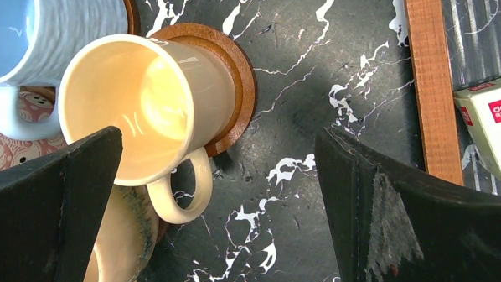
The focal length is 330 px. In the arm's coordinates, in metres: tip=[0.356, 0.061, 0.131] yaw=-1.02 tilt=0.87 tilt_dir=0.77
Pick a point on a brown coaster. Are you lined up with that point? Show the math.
Brown coaster: at (205, 37)
Spot straight below the gripper: (257, 110)
Gap right in the picture ≈ -0.039 m
Gap up in the picture ≈ 0.057 m
Picture right, in the arm's axes = (cos(yaw), sin(yaw)) = (cos(-1.02), sin(-1.02)) = (0.523, -0.852)
Picture up, in the arm's axes = (-sin(yaw), cos(yaw)) = (0.852, 0.523)
Move = gap right · picture right + gap up · picture up = -0.039 · (0.523, -0.852) + 0.057 · (0.852, 0.523) = (0.028, 0.063) m
Goal = tip + move = (0.356, 0.061) + (0.028, 0.063) = (0.384, 0.124) m
Length of the move = √(0.028² + 0.063²) = 0.069 m
Lined up (within 0.02 m)? 0.069 ≥ 0.02, so no
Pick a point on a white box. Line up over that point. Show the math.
White box: at (479, 102)
Spot straight below the gripper: (257, 110)
Gap right in the picture ≈ 0.139 m
Gap up in the picture ≈ 0.011 m
Picture right, in the arm's axes = (cos(yaw), sin(yaw)) = (cos(-1.02), sin(-1.02)) = (0.523, -0.852)
Picture up, in the arm's axes = (-sin(yaw), cos(yaw)) = (0.852, 0.523)
Move = gap right · picture right + gap up · picture up = 0.139 · (0.523, -0.852) + 0.011 · (0.852, 0.523) = (0.082, -0.113) m
Goal = tip + move = (0.356, 0.061) + (0.082, -0.113) = (0.438, -0.052) m
Length of the move = √(0.082² + (-0.113)²) = 0.140 m
Lined up already (within 0.02 m)? 0.140 ≥ 0.02, so no
